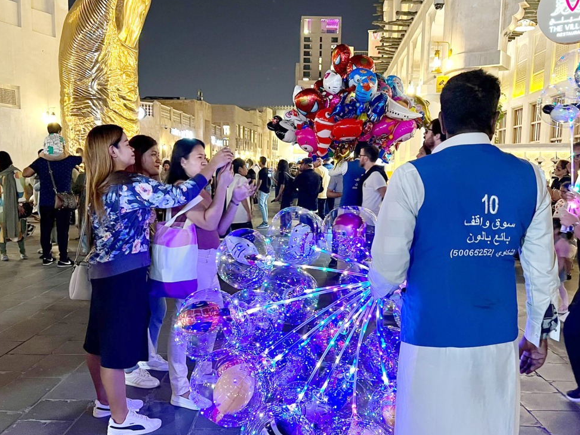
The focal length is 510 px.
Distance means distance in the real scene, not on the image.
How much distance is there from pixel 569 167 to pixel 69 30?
33.7 feet

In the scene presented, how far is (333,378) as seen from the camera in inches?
97.6

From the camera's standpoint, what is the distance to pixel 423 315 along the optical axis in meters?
1.71

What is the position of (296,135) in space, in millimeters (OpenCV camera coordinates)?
(70, -851, 5314)

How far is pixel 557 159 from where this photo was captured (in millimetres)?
10610

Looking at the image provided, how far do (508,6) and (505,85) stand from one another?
20.3 feet

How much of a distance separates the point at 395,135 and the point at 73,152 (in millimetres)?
9257

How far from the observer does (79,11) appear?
36.6ft

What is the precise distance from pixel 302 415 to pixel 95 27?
36.5 ft

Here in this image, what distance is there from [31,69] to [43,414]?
20.0 meters

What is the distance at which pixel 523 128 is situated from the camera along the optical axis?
1422cm

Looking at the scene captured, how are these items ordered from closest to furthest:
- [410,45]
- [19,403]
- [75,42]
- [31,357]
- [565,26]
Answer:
1. [19,403]
2. [31,357]
3. [565,26]
4. [75,42]
5. [410,45]

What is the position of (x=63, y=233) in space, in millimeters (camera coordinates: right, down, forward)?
(-3366, 233, 7547)

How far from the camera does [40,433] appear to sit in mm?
2817

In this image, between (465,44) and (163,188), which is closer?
(163,188)

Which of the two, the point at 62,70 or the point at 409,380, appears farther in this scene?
the point at 62,70

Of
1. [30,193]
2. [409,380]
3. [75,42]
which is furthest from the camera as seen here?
[75,42]

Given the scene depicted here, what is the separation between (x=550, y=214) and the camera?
1.75 meters

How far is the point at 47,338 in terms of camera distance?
443cm

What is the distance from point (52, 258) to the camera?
7901 millimetres

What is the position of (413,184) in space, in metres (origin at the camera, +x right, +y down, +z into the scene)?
(0.39, -0.11, 1.64)

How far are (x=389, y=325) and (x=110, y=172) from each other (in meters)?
1.62

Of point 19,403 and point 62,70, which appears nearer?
point 19,403
